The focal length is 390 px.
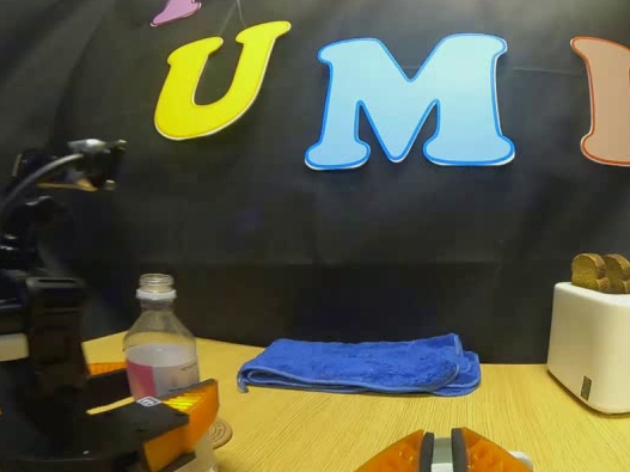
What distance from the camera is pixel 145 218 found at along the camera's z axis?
0.780 m

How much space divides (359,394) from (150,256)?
55.0cm

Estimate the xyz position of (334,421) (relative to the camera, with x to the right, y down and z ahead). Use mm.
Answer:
(9, 244, 404)

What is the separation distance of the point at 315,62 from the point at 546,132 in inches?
17.93

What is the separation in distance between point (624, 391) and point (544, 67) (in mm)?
628

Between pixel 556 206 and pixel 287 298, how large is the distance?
50.2 centimetres

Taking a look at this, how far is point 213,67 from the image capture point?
74.7cm

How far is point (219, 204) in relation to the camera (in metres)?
0.721

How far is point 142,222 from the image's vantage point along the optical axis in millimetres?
781

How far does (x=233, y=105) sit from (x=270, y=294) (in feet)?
1.352

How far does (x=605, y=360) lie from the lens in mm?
311

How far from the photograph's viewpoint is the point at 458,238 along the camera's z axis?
1.906 ft

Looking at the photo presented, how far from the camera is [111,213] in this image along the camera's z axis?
797mm

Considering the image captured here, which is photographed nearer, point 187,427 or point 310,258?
point 187,427

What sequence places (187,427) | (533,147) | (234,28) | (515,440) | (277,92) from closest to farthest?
1. (187,427)
2. (515,440)
3. (533,147)
4. (277,92)
5. (234,28)

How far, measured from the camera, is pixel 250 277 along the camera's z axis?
27.82 inches

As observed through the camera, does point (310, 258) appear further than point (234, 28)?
No

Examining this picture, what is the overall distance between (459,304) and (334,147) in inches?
14.55

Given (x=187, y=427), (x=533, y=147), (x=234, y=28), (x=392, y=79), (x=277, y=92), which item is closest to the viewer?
(x=187, y=427)

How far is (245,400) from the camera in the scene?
0.469 m

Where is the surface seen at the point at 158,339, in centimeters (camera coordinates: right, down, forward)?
(-12.1, 8.0, 25.8)

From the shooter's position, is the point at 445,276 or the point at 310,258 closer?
the point at 445,276

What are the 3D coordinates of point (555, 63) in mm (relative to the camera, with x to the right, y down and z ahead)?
(408, -383, 542)
